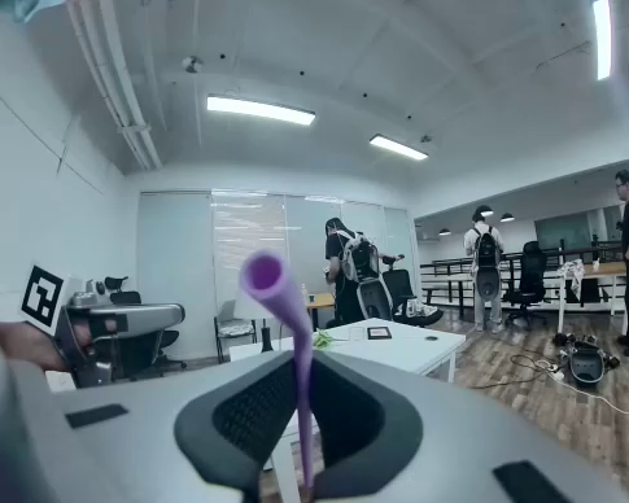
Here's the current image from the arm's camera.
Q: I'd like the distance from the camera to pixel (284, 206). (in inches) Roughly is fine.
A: 124 inches
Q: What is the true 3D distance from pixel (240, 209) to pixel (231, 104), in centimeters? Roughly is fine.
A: 149 centimeters
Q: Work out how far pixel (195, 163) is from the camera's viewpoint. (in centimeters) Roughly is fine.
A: 261 centimeters
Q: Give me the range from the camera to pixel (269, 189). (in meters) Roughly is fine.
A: 3.09 meters
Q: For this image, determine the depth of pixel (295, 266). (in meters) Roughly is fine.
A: 3.08 meters
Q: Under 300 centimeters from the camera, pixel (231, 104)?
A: yes
